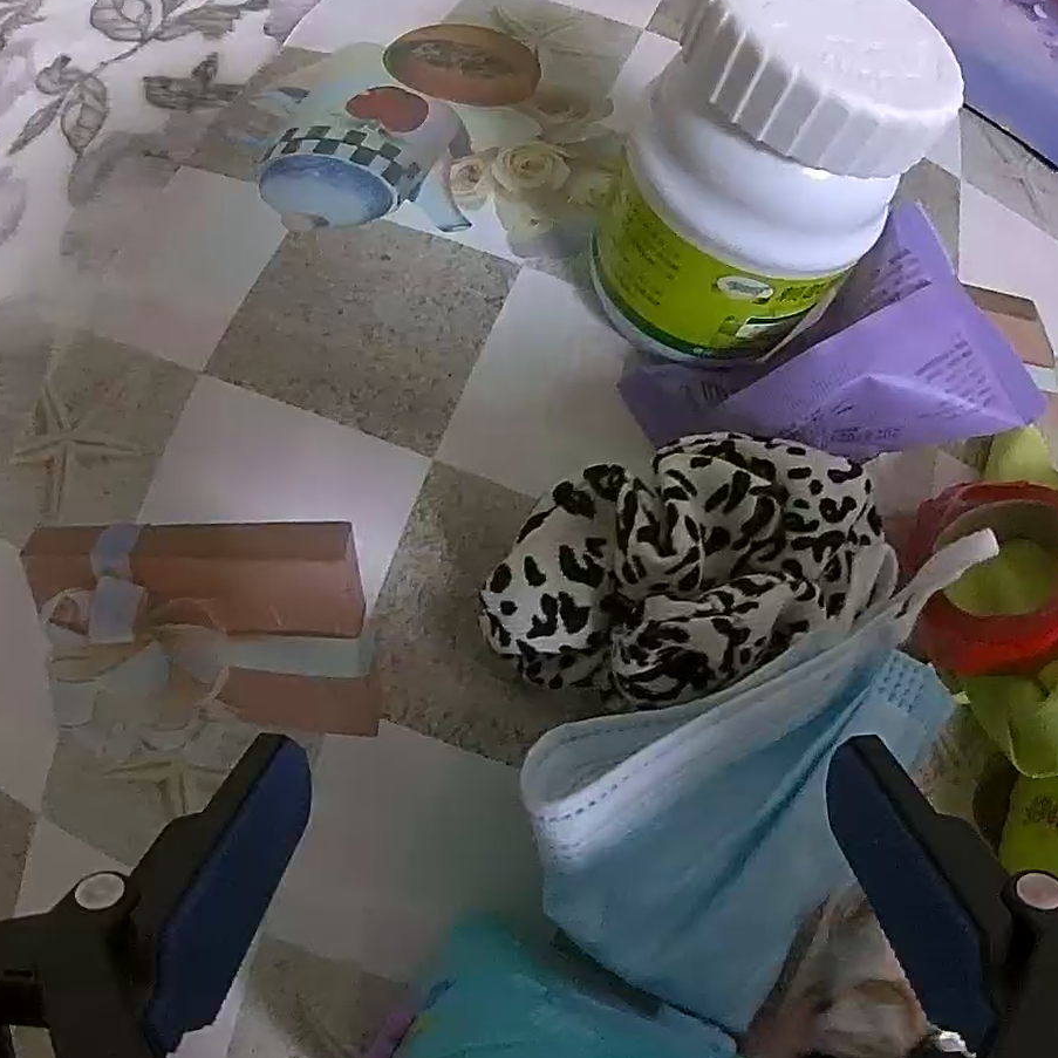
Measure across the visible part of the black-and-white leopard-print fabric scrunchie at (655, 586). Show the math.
True size ≈ 4.6 cm
Edge pixels: (650, 468), (718, 689)
Apparent size = √((718 - 650)² + (689 - 468)²) = 231 px
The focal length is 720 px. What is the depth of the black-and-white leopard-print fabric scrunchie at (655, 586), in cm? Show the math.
Distance = focal length · true size / apparent size = 720 · 4.6 / 231 = 14.3 cm
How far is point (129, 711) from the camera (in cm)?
14.9
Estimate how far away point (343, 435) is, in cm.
17.0
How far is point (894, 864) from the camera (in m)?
0.085
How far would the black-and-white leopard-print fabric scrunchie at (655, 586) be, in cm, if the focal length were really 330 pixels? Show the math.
Distance = focal length · true size / apparent size = 330 · 4.6 / 231 = 6.6 cm
